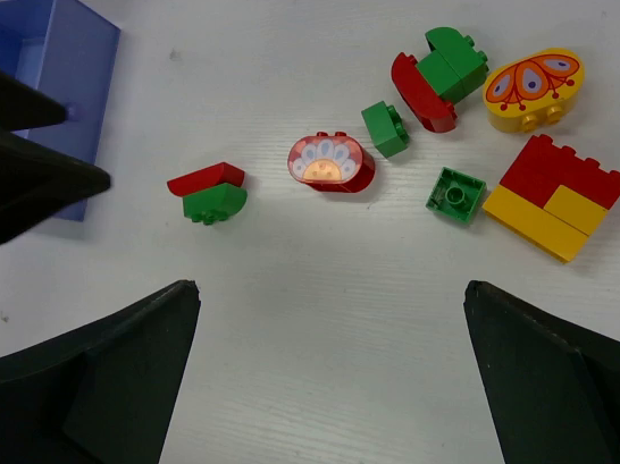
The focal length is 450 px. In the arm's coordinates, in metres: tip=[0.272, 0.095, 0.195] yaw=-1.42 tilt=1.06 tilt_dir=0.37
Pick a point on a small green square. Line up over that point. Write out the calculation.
Small green square: at (458, 192)
Going straight down, the gripper lands at: (432, 295)
Error right in the image ≈ 0.023 m
Error up in the image ≈ 0.071 m
Image right, in the arm's axes = (cos(yaw), sin(yaw)) = (cos(-1.42), sin(-1.42)) = (0.150, -0.989)
Image up, in the arm's axes = (-sin(yaw), cos(yaw)) = (0.989, 0.150)
Move = error right · image right + error up · image up = 0.023 · (0.150, -0.989) + 0.071 · (0.989, 0.150) = (0.074, -0.012) m
Goal = tip + move = (0.272, 0.095) + (0.074, -0.012) = (0.346, 0.083) m
Distance to move = √(0.074² + (-0.012)²) = 0.075 m
Already lined up (within 0.02 m)? 0.075 ≥ 0.02, so no
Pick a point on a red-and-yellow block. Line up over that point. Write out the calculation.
Red-and-yellow block: at (535, 201)
Going straight down, the gripper lands at: (432, 295)
Error right in the image ≈ 0.072 m
Error up in the image ≈ 0.057 m
Image right, in the arm's axes = (cos(yaw), sin(yaw)) = (cos(-1.42), sin(-1.42)) = (0.150, -0.989)
Image up, in the arm's axes = (-sin(yaw), cos(yaw)) = (0.989, 0.150)
Move = error right · image right + error up · image up = 0.072 · (0.150, -0.989) + 0.057 · (0.989, 0.150) = (0.067, -0.063) m
Goal = tip + move = (0.272, 0.095) + (0.067, -0.063) = (0.339, 0.032) m
Distance to move = √(0.067² + (-0.063)²) = 0.092 m
Already lined up (within 0.02 m)? 0.092 ≥ 0.02, so no
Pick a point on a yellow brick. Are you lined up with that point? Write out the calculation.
Yellow brick: at (516, 212)
Going straight down, the gripper lands at: (432, 295)
Error right in the image ≈ 0.060 m
Error up in the image ≈ 0.051 m
Image right, in the arm's axes = (cos(yaw), sin(yaw)) = (cos(-1.42), sin(-1.42)) = (0.150, -0.989)
Image up, in the arm's axes = (-sin(yaw), cos(yaw)) = (0.989, 0.150)
Move = error right · image right + error up · image up = 0.060 · (0.150, -0.989) + 0.051 · (0.989, 0.150) = (0.059, -0.052) m
Goal = tip + move = (0.272, 0.095) + (0.059, -0.052) = (0.331, 0.043) m
Distance to move = √(0.059² + (-0.052)²) = 0.079 m
Lined up (within 0.02 m)? 0.079 ≥ 0.02, so no
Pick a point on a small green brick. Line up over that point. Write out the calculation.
Small green brick: at (210, 205)
Going straight down, the gripper lands at: (432, 295)
Error right in the image ≈ -0.177 m
Error up in the image ≈ 0.076 m
Image right, in the arm's axes = (cos(yaw), sin(yaw)) = (cos(-1.42), sin(-1.42)) = (0.150, -0.989)
Image up, in the arm's axes = (-sin(yaw), cos(yaw)) = (0.989, 0.150)
Move = error right · image right + error up · image up = -0.177 · (0.150, -0.989) + 0.076 · (0.989, 0.150) = (0.049, 0.186) m
Goal = tip + move = (0.272, 0.095) + (0.049, 0.186) = (0.321, 0.281) m
Distance to move = √(0.049² + 0.186²) = 0.192 m
Already lined up (within 0.02 m)? 0.192 ≥ 0.02, so no
